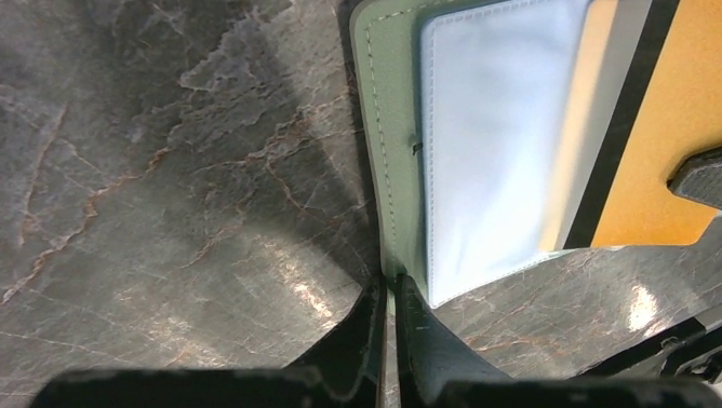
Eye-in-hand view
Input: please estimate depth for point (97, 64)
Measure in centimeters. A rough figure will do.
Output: About 9 centimeters.
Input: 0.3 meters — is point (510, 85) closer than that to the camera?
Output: Yep.
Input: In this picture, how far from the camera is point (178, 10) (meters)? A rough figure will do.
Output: Around 0.08 meters.
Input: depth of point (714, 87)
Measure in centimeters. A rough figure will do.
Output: Looks like 11 centimeters.
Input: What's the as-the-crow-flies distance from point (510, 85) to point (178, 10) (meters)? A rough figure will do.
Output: Just about 0.07 meters.
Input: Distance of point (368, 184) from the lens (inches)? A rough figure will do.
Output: It's 5 inches away.
